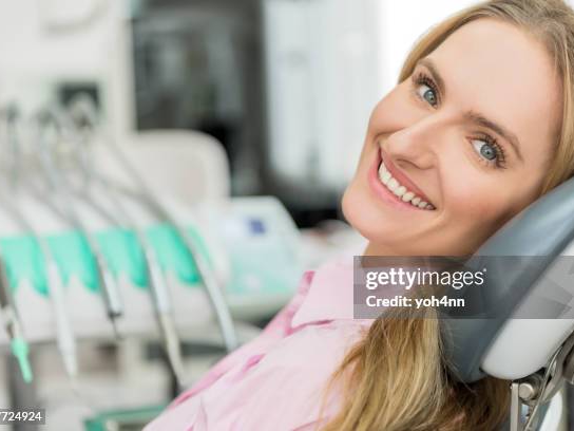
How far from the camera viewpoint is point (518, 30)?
586 millimetres

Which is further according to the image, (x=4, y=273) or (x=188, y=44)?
(x=188, y=44)

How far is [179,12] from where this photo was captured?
2.53 metres

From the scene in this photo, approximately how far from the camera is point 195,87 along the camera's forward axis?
8.48 ft

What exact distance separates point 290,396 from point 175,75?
2117 mm

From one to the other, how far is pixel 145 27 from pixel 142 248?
1755 mm

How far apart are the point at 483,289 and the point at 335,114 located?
210cm

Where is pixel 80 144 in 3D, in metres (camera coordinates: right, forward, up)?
(-0.30, 1.13, 0.10)

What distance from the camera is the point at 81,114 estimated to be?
124 centimetres

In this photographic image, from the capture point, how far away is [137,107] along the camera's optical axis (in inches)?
99.8

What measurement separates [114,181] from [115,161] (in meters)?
0.27

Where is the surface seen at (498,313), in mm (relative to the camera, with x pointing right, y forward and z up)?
(141, 520, -65)

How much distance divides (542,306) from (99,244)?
1.92ft

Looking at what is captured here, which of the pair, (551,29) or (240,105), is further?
(240,105)

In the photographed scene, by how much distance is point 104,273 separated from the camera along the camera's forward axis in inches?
32.7

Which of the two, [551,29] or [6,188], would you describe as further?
[6,188]

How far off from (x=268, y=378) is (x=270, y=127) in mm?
2131

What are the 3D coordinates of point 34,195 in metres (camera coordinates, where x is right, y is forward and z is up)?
(-0.34, 1.06, 0.03)

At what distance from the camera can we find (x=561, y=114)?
0.56m

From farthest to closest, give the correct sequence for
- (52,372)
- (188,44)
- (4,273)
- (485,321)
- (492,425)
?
1. (188,44)
2. (52,372)
3. (4,273)
4. (492,425)
5. (485,321)

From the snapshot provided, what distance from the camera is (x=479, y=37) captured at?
0.60 meters

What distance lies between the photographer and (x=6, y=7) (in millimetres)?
1563

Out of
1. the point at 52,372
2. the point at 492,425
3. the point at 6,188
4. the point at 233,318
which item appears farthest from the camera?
the point at 52,372
